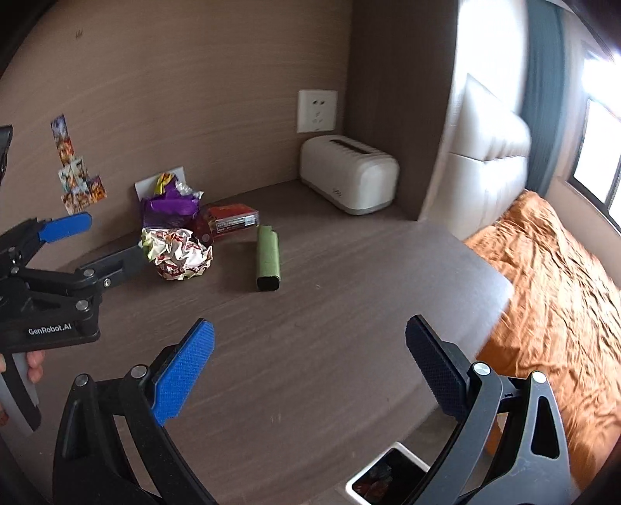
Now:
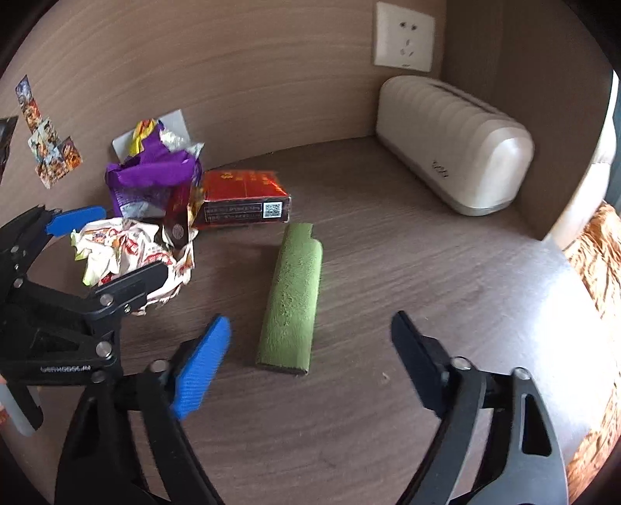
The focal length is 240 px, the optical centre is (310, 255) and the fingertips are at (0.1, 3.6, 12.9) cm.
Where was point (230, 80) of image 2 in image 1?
[213, 149]
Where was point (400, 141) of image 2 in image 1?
[313, 179]
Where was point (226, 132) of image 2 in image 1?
[210, 183]
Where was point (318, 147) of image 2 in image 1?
[267, 188]
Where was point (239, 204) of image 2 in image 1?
[232, 219]
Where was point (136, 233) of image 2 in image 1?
[181, 233]
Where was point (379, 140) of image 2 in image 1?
[302, 181]
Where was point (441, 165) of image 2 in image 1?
[337, 189]
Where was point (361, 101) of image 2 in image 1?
[290, 157]
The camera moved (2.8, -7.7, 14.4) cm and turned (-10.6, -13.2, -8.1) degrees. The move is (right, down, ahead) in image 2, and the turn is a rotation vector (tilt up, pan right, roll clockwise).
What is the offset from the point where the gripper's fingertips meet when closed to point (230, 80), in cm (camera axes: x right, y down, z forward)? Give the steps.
Match in image 1: (213, 149)
Lens distortion: significant, but it mostly cancels in the depth
With the camera's turn undone = (213, 149) rotated by (10.6, 13.2, 8.1) degrees = (285, 89)
Disparity in x = 285 - 230 = 55 px
Pixels from centre = 285 - 310 = -25 px
Depth = (focal length * move right - pixels from centre * move ahead) / disparity = (240 * 2.8 - (-25) * 14.4) / 55 = (672 - (-360)) / 55 = 1032 / 55 = 18.8 cm
Right of the camera ≈ -8.2 cm
Down from the camera ≈ -18.1 cm
From the fingertips = (right, down, depth) - fingertips = (-8.2, -18.1, 18.8) - (0.1, 3.6, 12.9) = (-8.3, -21.7, 5.9) cm
If I closed now, would that point be between the fingertips? no
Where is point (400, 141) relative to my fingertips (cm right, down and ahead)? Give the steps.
Match in image 1: (313, 179)
Lens distortion: too large to triangulate
Depth by eye ≈ 22.2 cm
Right of the camera ≈ 9.6 cm
Down from the camera ≈ -12.1 cm
From the fingertips = (right, down, depth) - fingertips = (9.6, -12.1, 22.2) - (0.1, 3.6, 12.9) = (9.5, -15.7, 9.3) cm
If I closed now, would that point be between the fingertips? no
